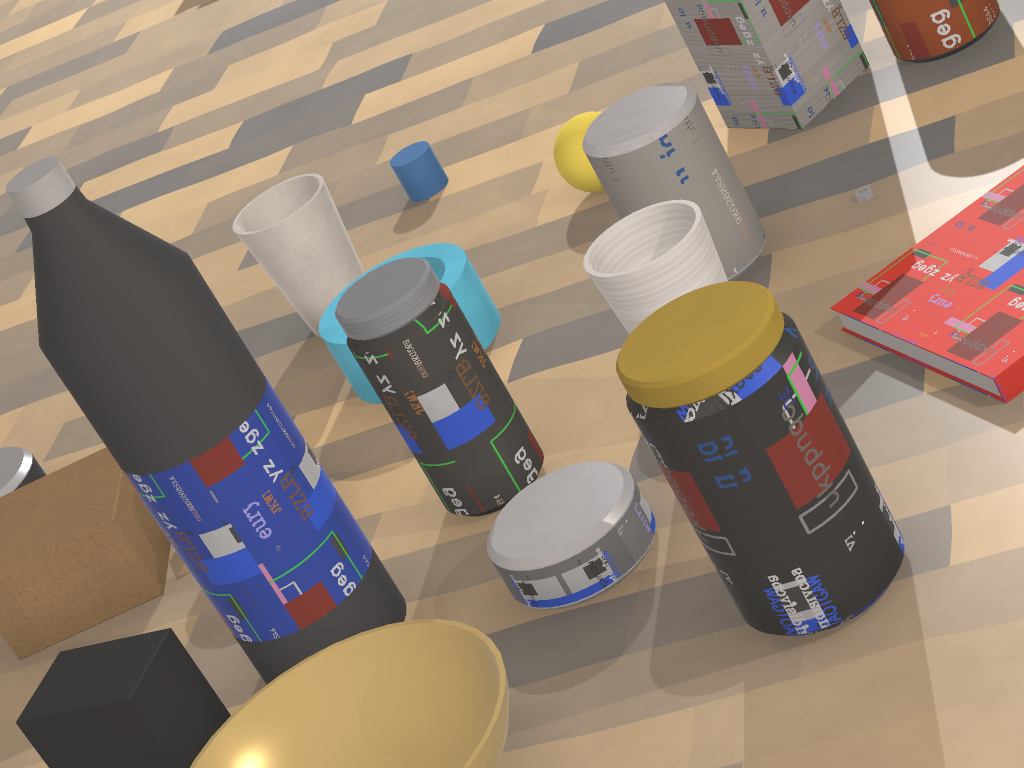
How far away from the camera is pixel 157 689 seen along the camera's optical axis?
4.266 ft

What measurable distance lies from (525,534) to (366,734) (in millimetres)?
133

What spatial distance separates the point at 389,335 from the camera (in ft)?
4.409

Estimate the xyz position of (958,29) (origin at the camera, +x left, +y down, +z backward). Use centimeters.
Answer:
(-28.3, -22.5, -159.3)

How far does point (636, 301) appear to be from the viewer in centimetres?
131.7

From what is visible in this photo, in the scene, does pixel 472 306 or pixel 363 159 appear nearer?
pixel 472 306

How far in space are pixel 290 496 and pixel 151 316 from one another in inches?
4.93

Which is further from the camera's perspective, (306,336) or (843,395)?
(306,336)

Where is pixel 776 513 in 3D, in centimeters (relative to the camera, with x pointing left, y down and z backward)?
(-11.9, 5.8, -112.7)

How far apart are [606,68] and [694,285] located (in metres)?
0.578

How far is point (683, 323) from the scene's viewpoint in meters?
1.139

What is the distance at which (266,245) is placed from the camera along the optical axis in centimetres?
165.7

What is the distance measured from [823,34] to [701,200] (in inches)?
8.51

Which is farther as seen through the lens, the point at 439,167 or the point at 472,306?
the point at 439,167

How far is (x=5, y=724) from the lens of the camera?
146.6 centimetres

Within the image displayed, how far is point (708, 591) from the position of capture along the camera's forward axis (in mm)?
1237

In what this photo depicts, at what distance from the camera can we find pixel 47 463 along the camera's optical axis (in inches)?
68.89
